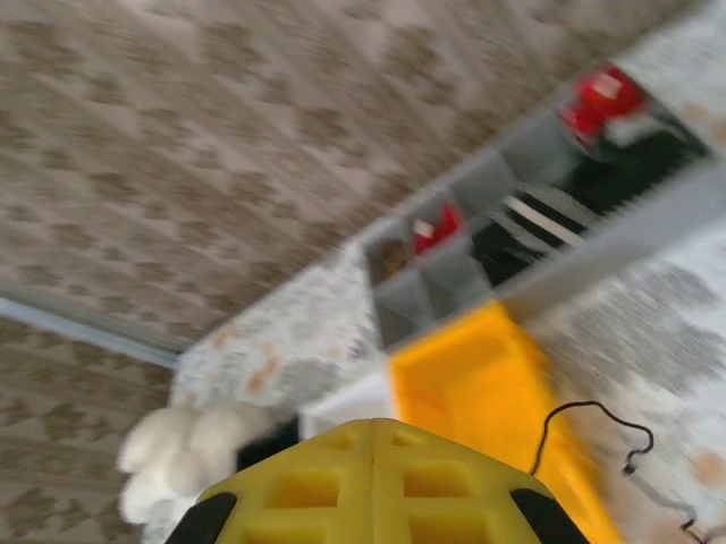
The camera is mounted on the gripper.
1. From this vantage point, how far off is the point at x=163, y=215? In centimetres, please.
67 centimetres
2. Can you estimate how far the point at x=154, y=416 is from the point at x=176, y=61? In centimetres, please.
47 centimetres
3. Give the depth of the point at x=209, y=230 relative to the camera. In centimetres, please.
69 centimetres
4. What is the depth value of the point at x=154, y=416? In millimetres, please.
633 millimetres
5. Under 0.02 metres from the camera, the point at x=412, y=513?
no
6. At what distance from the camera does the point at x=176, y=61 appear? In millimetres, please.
482 millimetres
